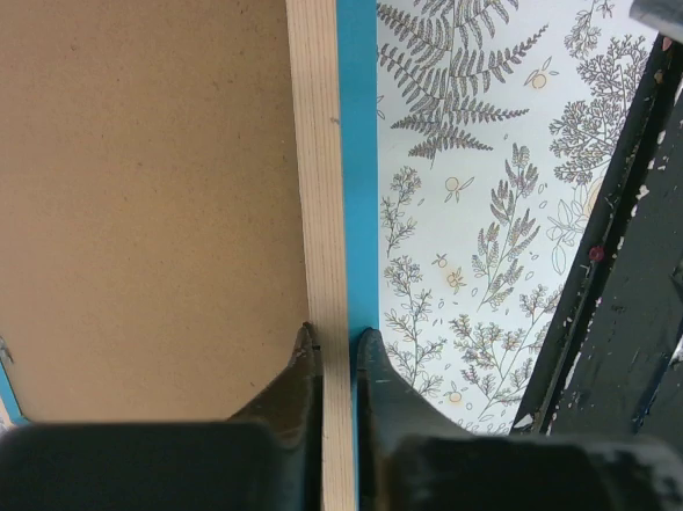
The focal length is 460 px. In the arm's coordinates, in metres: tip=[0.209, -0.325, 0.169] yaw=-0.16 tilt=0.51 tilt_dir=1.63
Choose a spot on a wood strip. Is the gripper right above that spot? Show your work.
Wood strip: pixel (309, 37)
Going straight down, the gripper lands at: (374, 223)
Error right in the picture ≈ -0.007 m
Error up in the picture ≈ 0.087 m
Picture right, in the arm's axes = (cos(yaw), sin(yaw)) = (cos(-0.16), sin(-0.16)) = (0.987, -0.159)
Picture up, in the arm's axes = (-sin(yaw), cos(yaw)) = (0.159, 0.987)
Move = error right × picture right + error up × picture up = -0.007 × (0.987, -0.159) + 0.087 × (0.159, 0.987) = (0.007, 0.087) m
Goal = tip + move = (0.209, -0.325) + (0.007, 0.087) = (0.216, -0.238) m
Distance to move = √(0.007² + 0.087²) = 0.087 m
Lined up (within 0.02 m)? 0.087 ≥ 0.02, so no
